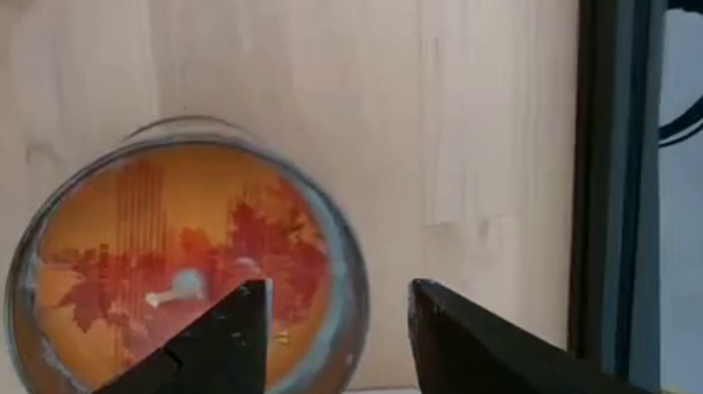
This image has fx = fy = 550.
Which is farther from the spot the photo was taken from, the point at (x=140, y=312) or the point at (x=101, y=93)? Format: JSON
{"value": "point at (x=101, y=93)"}

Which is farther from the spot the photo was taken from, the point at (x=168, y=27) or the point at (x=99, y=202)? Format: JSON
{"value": "point at (x=168, y=27)"}

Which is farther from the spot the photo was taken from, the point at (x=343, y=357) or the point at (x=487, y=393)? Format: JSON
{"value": "point at (x=343, y=357)"}

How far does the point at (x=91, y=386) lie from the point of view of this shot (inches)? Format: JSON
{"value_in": 4.7}

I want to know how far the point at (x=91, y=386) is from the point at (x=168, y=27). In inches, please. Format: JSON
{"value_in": 4.6}

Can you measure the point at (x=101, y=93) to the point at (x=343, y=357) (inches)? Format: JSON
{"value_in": 4.8}

